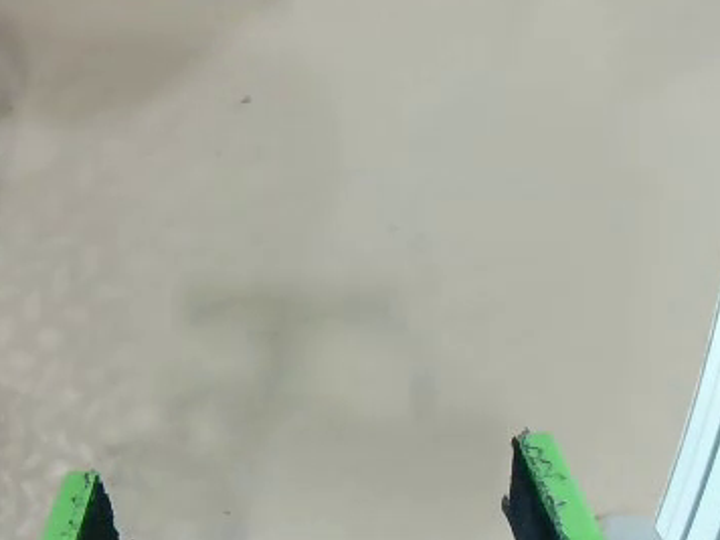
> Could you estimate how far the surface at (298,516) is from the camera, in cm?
29.3 centimetres
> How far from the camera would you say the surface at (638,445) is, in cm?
29.2 centimetres
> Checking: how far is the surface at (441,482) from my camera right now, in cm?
29.2 centimetres
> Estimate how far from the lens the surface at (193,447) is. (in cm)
28.9 centimetres
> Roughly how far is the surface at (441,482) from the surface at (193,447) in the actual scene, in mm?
103 millimetres
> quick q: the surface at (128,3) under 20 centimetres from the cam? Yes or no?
no
